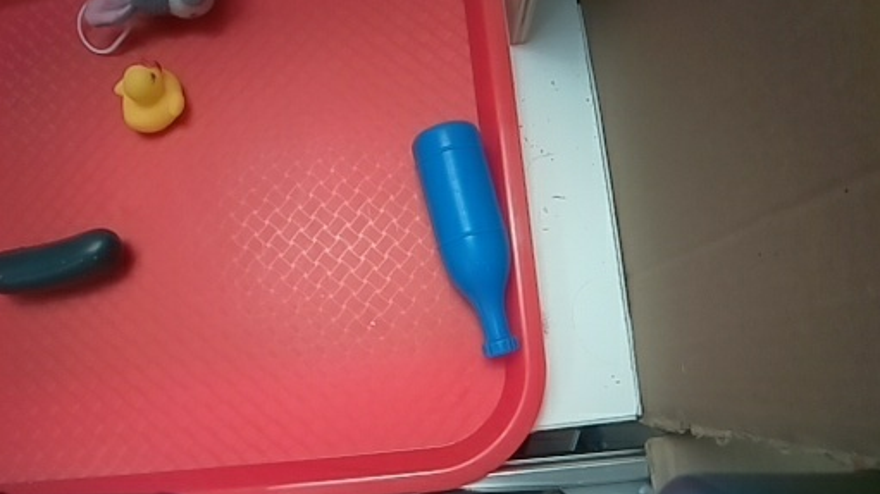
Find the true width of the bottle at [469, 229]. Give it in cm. approximately 3.2 centimeters
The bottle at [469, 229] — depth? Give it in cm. approximately 26.0 centimeters
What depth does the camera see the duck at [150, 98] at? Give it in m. approximately 0.279 meters
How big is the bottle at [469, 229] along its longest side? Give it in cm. approximately 11.3 centimeters
